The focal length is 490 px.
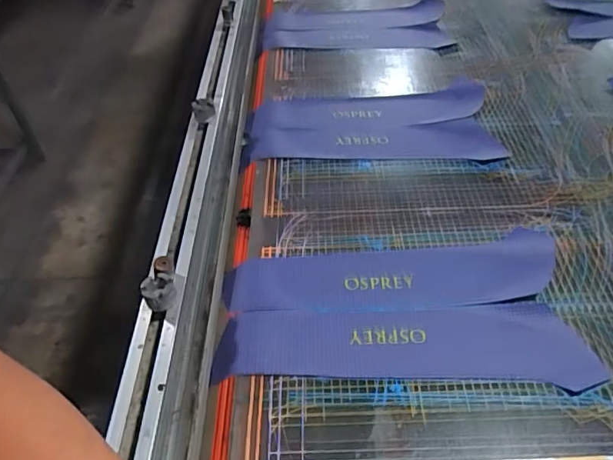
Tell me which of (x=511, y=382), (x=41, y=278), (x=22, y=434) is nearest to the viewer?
(x=22, y=434)

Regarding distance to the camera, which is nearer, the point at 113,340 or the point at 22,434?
the point at 22,434

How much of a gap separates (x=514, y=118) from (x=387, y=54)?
33.2 centimetres

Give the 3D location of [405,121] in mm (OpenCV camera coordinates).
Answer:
(183, -200, 904)

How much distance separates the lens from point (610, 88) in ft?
3.20

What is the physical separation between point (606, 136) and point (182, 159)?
2.441 ft

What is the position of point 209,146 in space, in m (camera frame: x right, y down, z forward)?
(-0.171, -0.148, 0.881)

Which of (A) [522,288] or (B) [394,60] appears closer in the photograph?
(A) [522,288]

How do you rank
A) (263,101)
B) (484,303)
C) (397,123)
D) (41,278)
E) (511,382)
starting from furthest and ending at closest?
(41,278) > (263,101) > (397,123) > (484,303) > (511,382)

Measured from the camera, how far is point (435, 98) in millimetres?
955

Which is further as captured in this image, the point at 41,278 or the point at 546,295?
the point at 41,278

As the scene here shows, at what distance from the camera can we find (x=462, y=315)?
0.62 meters

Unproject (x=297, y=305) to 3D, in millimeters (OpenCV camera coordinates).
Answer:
(-12, 97, 637)

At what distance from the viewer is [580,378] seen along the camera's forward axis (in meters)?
0.55

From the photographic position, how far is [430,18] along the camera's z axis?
1205mm

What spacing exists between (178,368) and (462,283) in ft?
1.22

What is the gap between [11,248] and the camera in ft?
6.07

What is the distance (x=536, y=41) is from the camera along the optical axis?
1106 mm

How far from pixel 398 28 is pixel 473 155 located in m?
0.52

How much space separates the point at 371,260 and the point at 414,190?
0.535ft

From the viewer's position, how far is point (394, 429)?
1.736 feet

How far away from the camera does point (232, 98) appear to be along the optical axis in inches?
39.11

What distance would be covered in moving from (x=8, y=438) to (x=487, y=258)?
0.56 metres
